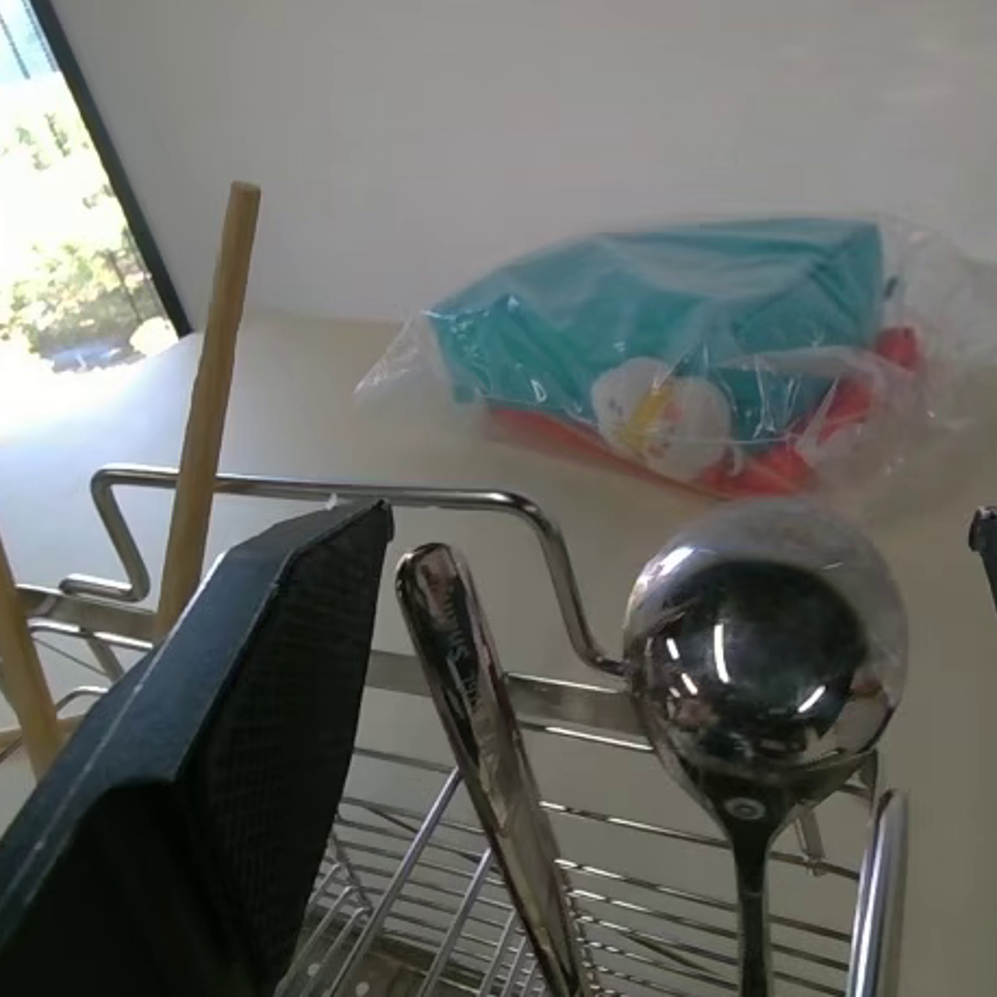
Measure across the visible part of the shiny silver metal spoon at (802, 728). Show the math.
True size ≈ 3.1 cm
Opposite edges: (675, 776), (897, 694)
Size in the image = sqrt((897 - 675)^2 + (776 - 694)^2) = 237 px
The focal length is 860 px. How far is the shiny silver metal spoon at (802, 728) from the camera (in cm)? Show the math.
Distance from the camera = focal length * true size / size in the image = 860 * 3.1 / 237 = 11.2 cm
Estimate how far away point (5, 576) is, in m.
0.220
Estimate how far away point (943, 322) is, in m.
0.493
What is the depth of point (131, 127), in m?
0.995
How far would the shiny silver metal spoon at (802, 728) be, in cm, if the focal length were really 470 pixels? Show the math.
Distance from the camera = focal length * true size / size in the image = 470 * 3.1 / 237 = 6.1 cm
